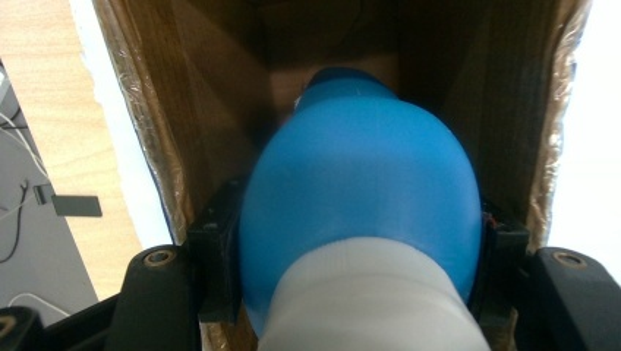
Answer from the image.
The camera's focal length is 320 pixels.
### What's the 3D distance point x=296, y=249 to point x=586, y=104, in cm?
26.0 centimeters

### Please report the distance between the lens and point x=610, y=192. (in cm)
24.5 centimeters

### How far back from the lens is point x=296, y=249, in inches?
2.7 inches

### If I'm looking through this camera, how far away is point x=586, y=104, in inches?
8.7 inches

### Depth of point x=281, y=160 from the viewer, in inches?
2.8 inches

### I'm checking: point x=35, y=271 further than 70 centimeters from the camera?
yes

